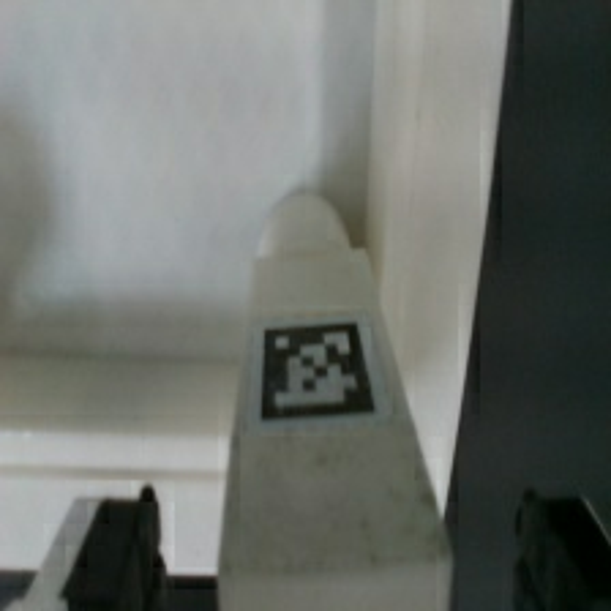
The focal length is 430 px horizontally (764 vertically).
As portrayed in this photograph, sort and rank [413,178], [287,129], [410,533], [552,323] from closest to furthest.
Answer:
1. [410,533]
2. [413,178]
3. [287,129]
4. [552,323]

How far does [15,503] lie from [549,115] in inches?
7.00

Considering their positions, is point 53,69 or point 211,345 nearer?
point 53,69

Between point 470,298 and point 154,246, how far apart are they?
0.096 m

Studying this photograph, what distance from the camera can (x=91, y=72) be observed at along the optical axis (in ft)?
0.407

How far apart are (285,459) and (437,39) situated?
6.9 centimetres

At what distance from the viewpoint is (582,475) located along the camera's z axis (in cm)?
17.6

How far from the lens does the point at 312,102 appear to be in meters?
0.131

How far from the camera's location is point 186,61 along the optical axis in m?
0.125

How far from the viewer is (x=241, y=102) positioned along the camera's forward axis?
0.129m

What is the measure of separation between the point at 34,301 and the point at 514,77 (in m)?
0.158

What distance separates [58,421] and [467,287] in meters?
0.119

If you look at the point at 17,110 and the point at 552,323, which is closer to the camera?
the point at 17,110

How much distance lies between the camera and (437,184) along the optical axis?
0.112 m

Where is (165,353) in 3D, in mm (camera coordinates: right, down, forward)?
(-49, 10, 146)

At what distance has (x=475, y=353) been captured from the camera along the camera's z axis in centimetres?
15.8

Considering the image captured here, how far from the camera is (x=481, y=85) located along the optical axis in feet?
0.350

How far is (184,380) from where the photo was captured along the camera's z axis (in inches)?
5.54

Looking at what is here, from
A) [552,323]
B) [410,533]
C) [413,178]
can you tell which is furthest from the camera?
[552,323]

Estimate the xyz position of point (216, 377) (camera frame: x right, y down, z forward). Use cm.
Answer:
(-3.1, 1.4, 14.2)

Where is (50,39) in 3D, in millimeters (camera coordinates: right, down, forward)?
(-73, -41, 121)
